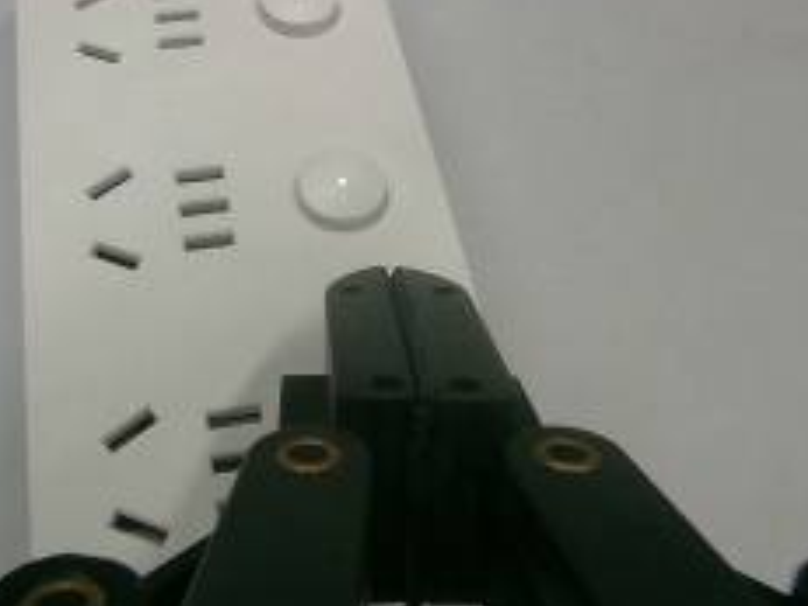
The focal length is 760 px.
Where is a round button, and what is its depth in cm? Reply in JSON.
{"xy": [341, 187], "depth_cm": 12.2}
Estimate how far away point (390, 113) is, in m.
0.131
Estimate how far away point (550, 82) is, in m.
0.176
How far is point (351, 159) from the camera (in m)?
0.125
